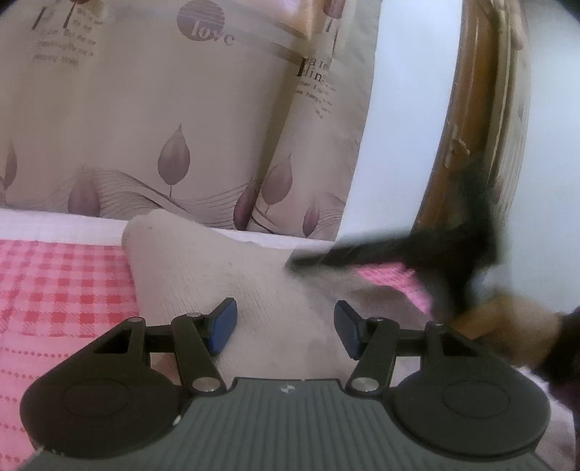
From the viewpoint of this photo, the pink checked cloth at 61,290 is 0.181 m away.
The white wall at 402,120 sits 0.662 m from the camera.
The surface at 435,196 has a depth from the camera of 0.921 m.
